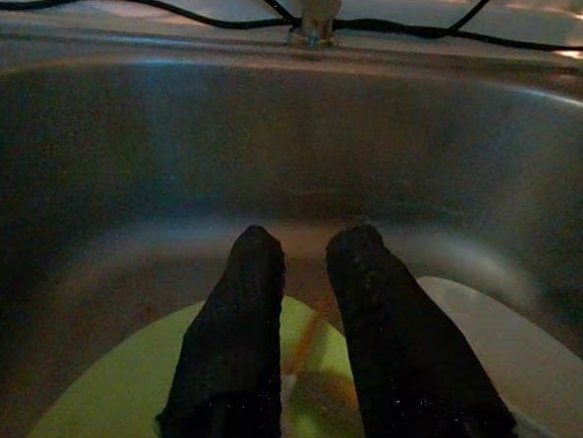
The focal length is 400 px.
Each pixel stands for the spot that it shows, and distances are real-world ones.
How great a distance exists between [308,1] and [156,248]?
0.749ft

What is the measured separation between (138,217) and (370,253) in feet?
0.921

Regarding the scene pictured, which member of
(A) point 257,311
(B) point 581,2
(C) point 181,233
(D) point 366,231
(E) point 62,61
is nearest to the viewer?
(A) point 257,311

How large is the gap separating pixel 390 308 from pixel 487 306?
313 millimetres

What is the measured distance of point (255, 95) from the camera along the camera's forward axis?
29.9cm

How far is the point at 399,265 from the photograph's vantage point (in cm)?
8.0

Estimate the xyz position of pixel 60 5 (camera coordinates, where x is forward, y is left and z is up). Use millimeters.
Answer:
(313, 191, 176)

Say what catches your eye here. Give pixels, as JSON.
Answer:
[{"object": "green plate", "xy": [117, 399]}]

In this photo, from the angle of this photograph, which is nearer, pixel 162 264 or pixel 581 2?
pixel 162 264

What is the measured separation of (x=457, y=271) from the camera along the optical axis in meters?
0.371

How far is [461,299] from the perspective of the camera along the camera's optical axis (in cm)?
32.9

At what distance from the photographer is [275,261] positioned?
0.288 feet

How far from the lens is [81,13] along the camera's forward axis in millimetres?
312

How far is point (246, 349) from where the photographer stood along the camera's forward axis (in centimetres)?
6.1

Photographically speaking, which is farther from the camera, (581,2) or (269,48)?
(581,2)

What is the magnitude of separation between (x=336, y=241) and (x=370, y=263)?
0.057 feet

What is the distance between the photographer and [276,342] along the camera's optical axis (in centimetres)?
6.8

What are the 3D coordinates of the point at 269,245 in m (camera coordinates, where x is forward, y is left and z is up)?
(0.092, 0.005, -0.006)
